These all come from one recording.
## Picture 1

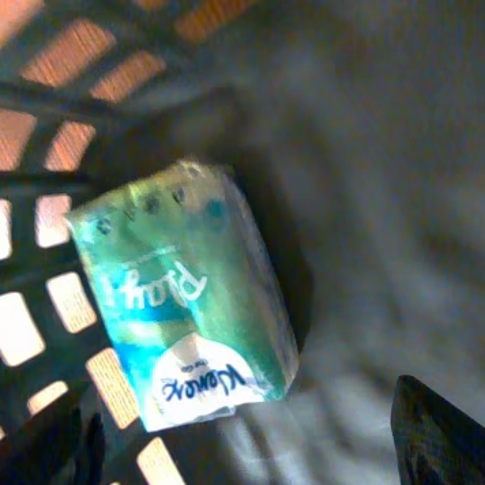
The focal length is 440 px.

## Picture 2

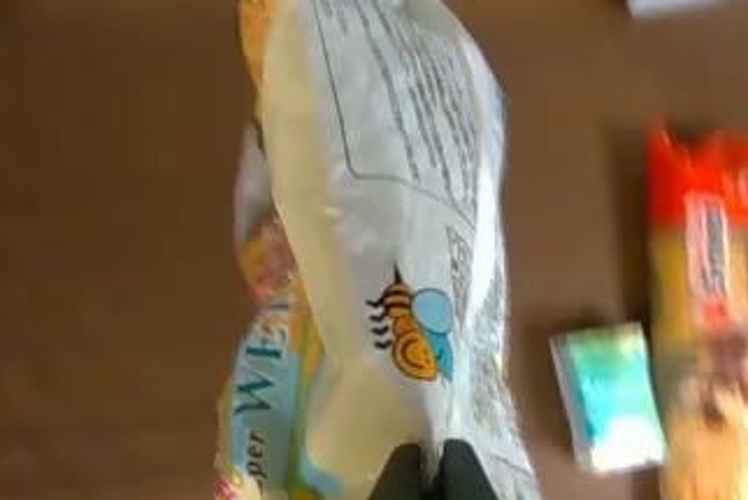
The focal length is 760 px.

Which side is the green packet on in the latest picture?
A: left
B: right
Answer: B
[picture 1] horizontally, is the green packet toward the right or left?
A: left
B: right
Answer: A
